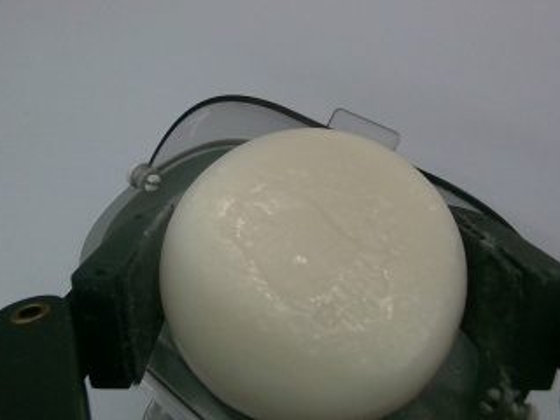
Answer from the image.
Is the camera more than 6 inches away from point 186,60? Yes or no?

yes

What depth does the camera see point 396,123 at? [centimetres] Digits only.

18.0

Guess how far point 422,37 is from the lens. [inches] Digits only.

7.9

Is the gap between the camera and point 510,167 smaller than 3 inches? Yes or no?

no

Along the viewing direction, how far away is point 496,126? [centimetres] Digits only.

17.1

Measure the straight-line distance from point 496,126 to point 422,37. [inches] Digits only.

2.6

